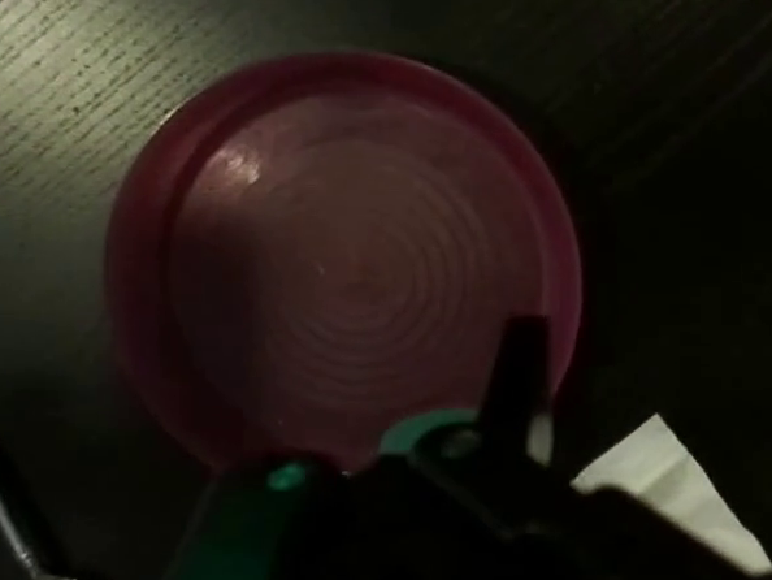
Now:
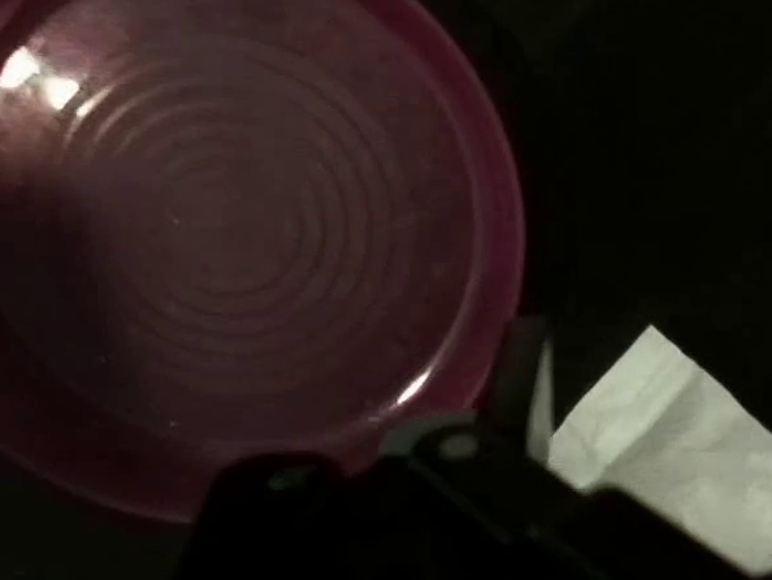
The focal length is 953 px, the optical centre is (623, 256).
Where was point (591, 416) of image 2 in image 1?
[600, 473]
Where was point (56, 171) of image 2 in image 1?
[242, 221]
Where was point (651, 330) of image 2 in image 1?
[656, 417]
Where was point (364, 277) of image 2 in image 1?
[448, 338]
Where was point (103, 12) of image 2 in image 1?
[303, 116]
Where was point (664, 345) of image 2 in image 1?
[664, 430]
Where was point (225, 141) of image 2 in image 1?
[370, 220]
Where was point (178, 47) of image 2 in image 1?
[352, 149]
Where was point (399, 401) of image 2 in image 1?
hidden
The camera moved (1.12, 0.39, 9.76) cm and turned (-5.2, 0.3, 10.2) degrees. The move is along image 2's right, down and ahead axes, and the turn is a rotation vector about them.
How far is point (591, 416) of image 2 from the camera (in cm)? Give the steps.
Match in image 1: (600, 473)
Lens distortion: small
Without the rotation = (600, 473) rotated by (5.2, -0.3, -10.2) degrees = (626, 385)
Disparity in x = 626 - 591 = 35 px
Pixels from centre = 626 - 623 = 3 px
Depth = (focal length * move right - pixels from centre * move ahead) / disparity = (953 * 1.12 - 3 * 9.76) / 35 = (1067.36 - 29.28) / 35 = 1038.08 / 35 = 29.7 cm
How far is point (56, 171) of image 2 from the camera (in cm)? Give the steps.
Match in image 1: (242, 221)
Lens distortion: small
Without the rotation = (242, 221) rotated by (5.2, -0.3, -10.2) degrees = (227, 203)
Disparity in x = 227 - 56 = 171 px
Pixels from centre = 227 - 623 = -396 px
Depth = (focal length * move right - pixels from centre * move ahead) / disparity = (953 * 1.12 - (-396) * 9.76) / 171 = (1067.36 - (-3864.96)) / 171 = 4932.32 / 171 = 28.8 cm
